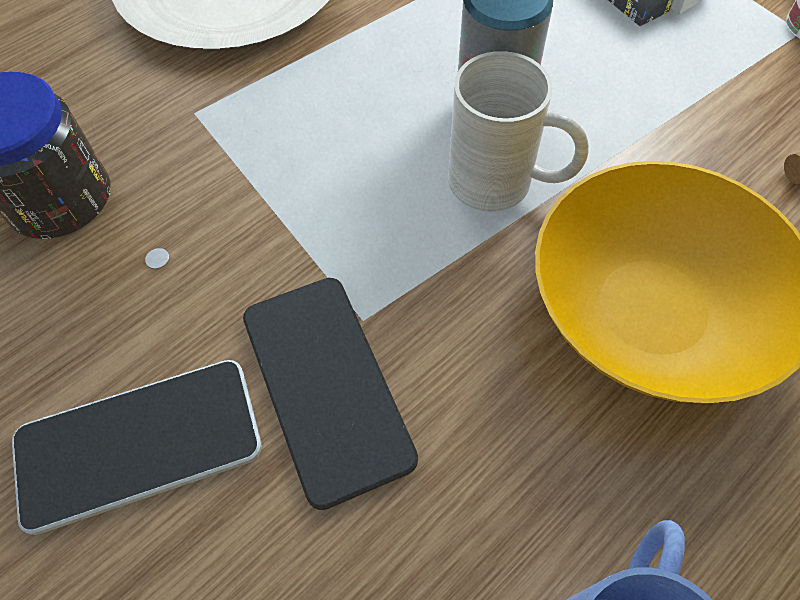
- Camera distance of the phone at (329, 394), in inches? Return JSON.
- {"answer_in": 18.7}
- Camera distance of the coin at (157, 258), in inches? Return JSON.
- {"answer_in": 21.2}
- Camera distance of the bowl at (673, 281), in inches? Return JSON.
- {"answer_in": 20.4}
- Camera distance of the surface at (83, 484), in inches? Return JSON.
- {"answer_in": 17.6}
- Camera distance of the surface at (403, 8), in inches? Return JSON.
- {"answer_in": 26.8}
